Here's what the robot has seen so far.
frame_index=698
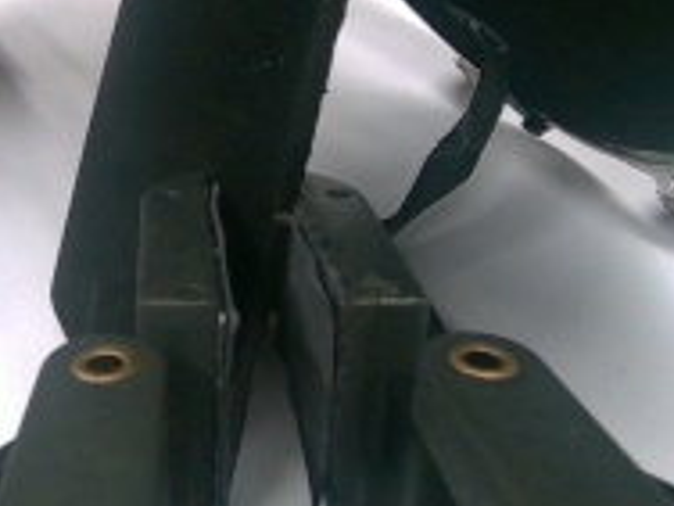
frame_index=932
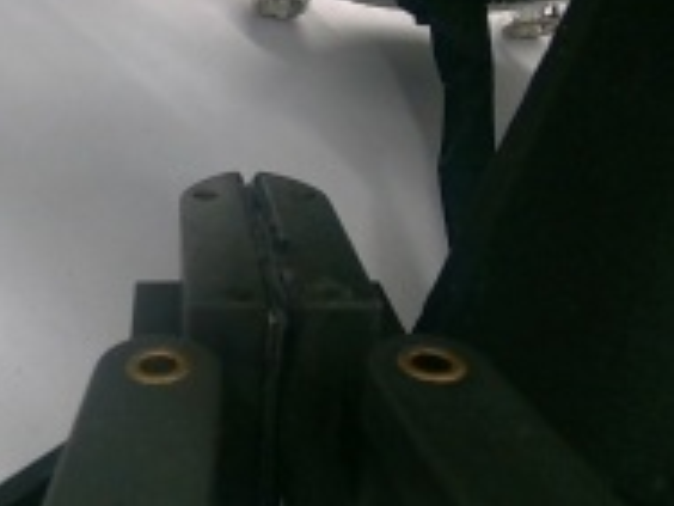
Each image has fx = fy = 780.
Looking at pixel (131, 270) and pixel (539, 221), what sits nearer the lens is pixel (539, 221).
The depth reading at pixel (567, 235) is 86 millimetres.
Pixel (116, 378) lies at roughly 64 millimetres from the camera.
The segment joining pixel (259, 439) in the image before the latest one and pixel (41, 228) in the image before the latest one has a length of 82 millimetres.
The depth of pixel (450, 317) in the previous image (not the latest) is 160 millimetres.
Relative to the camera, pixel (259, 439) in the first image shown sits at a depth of 149 millimetres.
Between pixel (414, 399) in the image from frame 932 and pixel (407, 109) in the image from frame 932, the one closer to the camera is pixel (414, 399) in the image from frame 932.
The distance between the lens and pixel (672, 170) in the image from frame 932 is 100 millimetres.
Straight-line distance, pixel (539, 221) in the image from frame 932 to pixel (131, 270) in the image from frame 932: 69 millimetres.
